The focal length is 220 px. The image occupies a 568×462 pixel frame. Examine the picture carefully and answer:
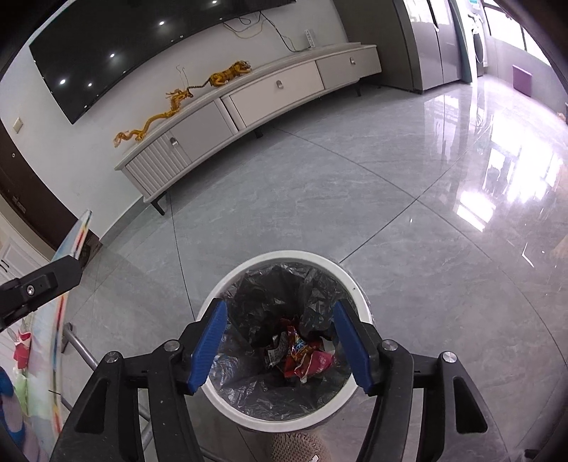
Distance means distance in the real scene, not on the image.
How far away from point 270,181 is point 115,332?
996 millimetres

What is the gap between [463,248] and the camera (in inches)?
17.57

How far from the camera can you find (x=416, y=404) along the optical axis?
30.2 centimetres

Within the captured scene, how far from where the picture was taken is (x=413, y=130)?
791 mm

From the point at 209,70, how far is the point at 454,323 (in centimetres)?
156.7

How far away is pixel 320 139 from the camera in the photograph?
0.965 metres

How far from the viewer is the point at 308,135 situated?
102.5 cm

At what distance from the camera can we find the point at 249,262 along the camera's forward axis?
0.327 m

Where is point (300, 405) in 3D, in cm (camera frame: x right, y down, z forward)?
(2.3, 18.2, 20.4)

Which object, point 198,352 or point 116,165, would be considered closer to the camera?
point 198,352

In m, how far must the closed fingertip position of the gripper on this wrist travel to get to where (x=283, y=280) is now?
0.189

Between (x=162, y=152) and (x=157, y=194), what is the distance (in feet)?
0.785

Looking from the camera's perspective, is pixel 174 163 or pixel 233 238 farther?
pixel 174 163

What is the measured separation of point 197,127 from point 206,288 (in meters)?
0.781

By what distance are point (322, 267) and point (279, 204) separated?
53.7 centimetres

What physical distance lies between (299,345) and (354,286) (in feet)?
0.494

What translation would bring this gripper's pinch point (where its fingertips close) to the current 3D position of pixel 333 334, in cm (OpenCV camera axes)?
(6.9, 7.9, 14.0)

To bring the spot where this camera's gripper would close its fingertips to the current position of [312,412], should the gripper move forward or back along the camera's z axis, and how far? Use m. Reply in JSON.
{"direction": "forward", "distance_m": 0.056}

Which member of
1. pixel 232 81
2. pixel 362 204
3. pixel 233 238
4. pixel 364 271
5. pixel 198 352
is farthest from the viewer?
pixel 232 81

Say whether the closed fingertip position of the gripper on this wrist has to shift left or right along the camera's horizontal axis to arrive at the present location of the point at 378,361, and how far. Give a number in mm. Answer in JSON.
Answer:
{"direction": "right", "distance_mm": 37}

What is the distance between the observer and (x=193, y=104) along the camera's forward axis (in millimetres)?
863

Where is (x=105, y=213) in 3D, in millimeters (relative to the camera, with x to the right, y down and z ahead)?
(-1224, -241, 1153)

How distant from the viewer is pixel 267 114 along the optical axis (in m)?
1.042

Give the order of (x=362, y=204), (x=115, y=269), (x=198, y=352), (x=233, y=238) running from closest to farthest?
(x=198, y=352) < (x=362, y=204) < (x=233, y=238) < (x=115, y=269)

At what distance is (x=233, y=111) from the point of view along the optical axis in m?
0.952

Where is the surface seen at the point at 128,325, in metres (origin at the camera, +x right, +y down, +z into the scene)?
(-0.652, 0.334, 0.731)

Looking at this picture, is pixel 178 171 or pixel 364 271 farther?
pixel 178 171
